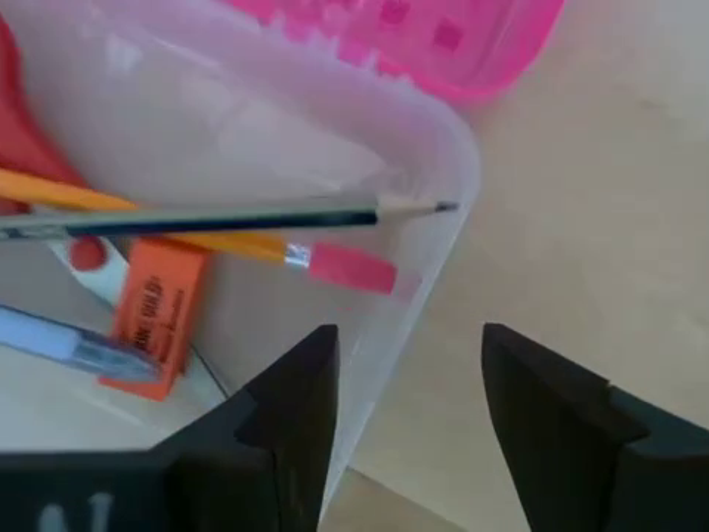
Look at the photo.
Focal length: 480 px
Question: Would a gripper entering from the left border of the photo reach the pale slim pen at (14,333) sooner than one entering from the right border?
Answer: Yes

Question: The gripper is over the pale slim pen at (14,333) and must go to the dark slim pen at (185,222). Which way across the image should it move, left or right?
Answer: Right

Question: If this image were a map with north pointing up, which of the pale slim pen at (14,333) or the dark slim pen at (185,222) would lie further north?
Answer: The dark slim pen

